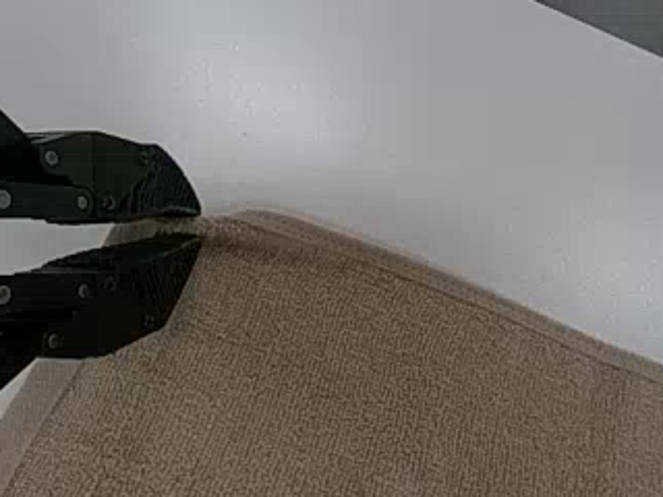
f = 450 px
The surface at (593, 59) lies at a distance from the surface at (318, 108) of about 182 millimetres.
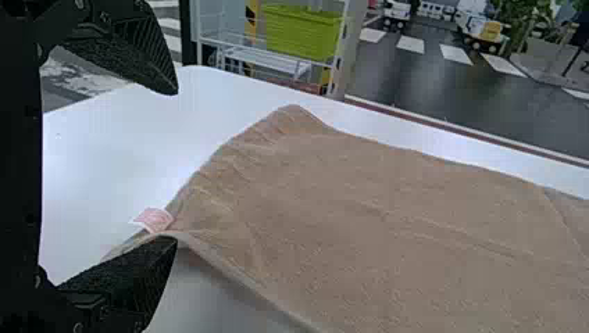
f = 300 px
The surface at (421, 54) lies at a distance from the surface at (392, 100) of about 3139 millimetres.
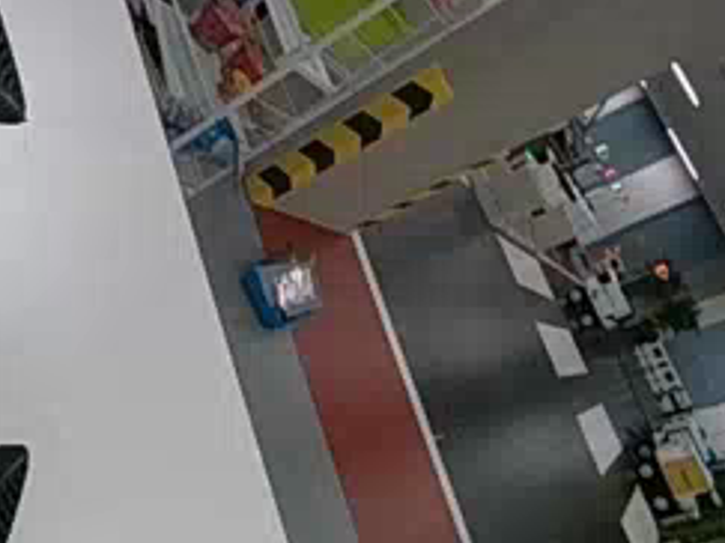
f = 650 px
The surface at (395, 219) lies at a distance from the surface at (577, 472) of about 2590 millimetres.
